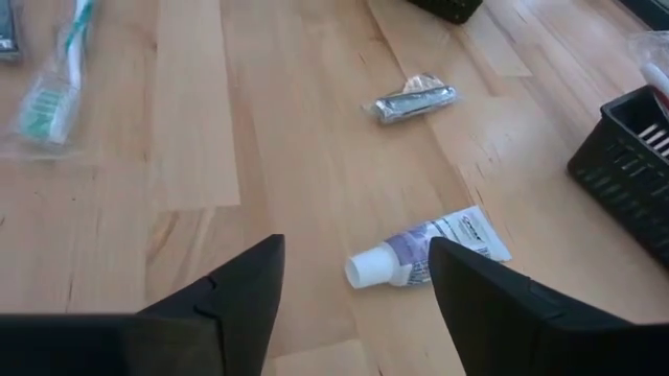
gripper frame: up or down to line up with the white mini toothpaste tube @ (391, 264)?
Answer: Shift down.
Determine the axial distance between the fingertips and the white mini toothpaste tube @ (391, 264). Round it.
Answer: 4cm or so.
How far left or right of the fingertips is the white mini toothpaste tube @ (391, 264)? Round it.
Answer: Approximately 2cm right.
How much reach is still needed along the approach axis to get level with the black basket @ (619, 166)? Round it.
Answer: Roughly 11cm.
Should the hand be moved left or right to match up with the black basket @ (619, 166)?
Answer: From what I can see, right.
